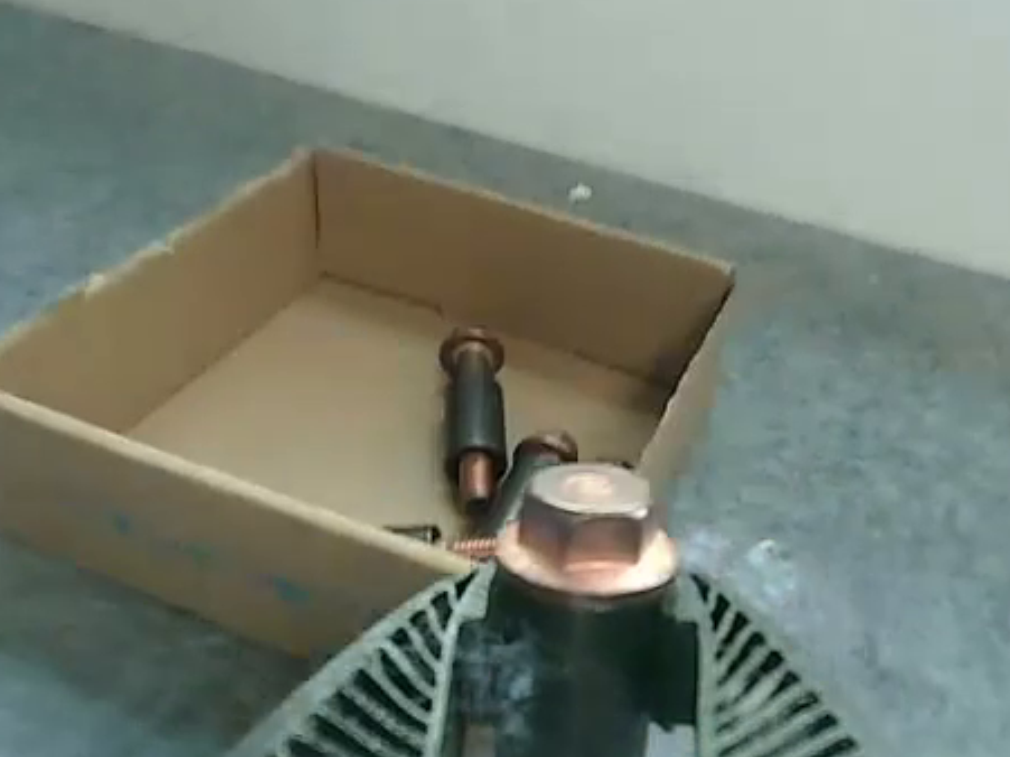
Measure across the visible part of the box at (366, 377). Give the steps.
True size ≈ 19.1 cm
Endpoints: (19, 540), (652, 243)
Apparent size = √((652 − 19)² + (540 − 243)²) = 699 px
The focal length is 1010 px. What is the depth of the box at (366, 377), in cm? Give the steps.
Depth = focal length × true size ÷ apparent size = 1010 × 19.1 ÷ 699 = 27.6 cm
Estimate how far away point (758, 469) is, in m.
0.320
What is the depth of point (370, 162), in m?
0.335
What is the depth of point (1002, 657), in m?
0.271
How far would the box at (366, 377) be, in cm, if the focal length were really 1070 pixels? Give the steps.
Depth = focal length × true size ÷ apparent size = 1070 × 19.1 ÷ 699 = 29.2 cm
